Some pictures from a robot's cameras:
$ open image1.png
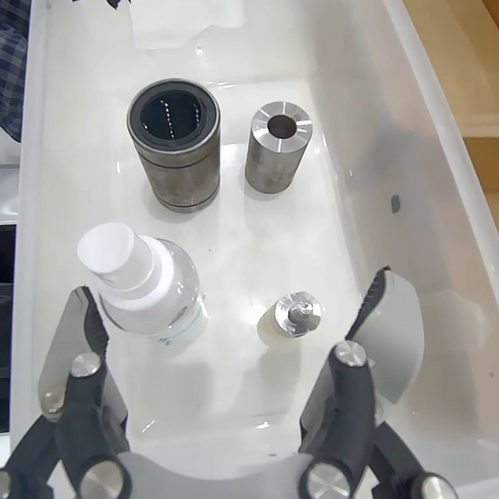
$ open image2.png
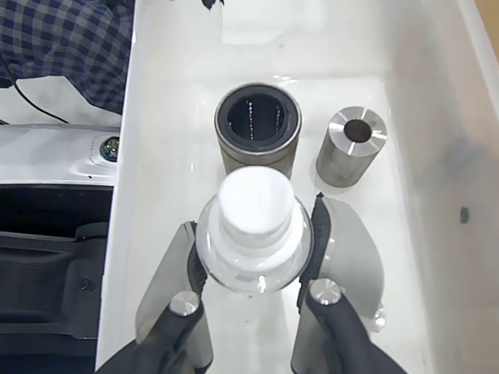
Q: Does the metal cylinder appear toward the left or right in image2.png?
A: right
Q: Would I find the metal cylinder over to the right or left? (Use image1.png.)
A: left
